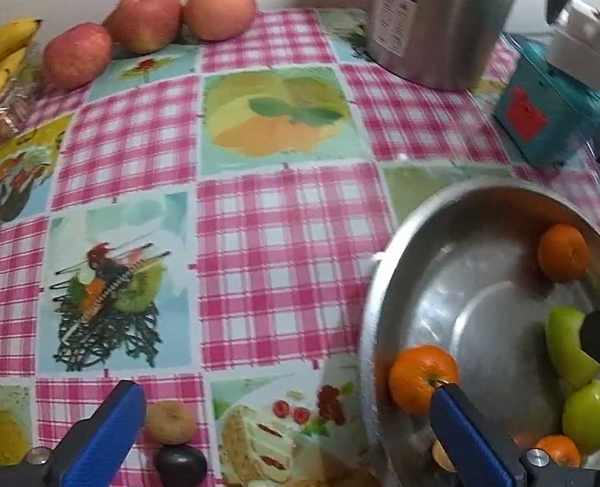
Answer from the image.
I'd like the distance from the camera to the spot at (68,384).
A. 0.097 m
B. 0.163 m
B. 0.163 m
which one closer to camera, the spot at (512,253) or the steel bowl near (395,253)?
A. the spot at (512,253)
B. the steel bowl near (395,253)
B. the steel bowl near (395,253)
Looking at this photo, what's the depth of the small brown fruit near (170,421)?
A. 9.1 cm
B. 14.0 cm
B. 14.0 cm
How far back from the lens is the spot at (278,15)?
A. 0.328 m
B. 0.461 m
A. 0.328 m
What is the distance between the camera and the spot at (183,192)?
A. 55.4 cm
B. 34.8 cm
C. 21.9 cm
C. 21.9 cm
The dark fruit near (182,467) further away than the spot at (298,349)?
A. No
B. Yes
A. No
